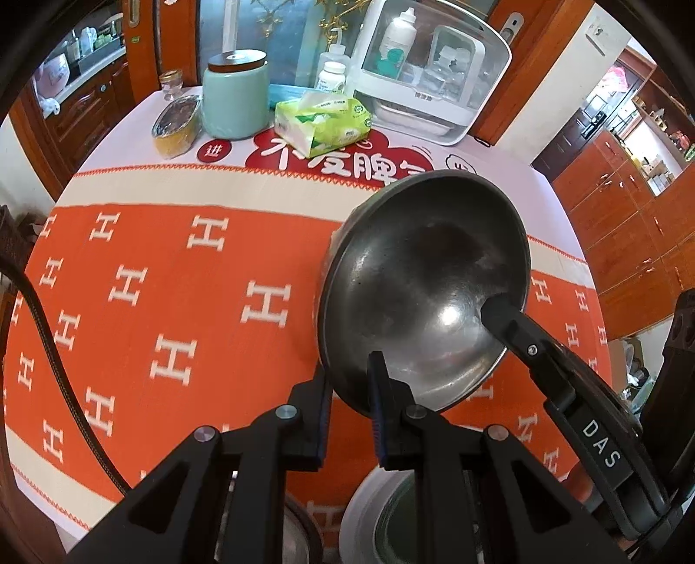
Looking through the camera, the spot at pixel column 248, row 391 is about 9.0 inches away.
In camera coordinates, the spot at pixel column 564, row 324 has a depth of 14.5 inches.
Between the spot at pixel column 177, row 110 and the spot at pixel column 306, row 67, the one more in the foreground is the spot at pixel column 177, row 110.
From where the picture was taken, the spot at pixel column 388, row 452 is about 2.6 inches away.
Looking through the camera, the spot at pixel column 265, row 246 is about 11.5 inches away.
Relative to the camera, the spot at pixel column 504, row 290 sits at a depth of 5.0 inches.
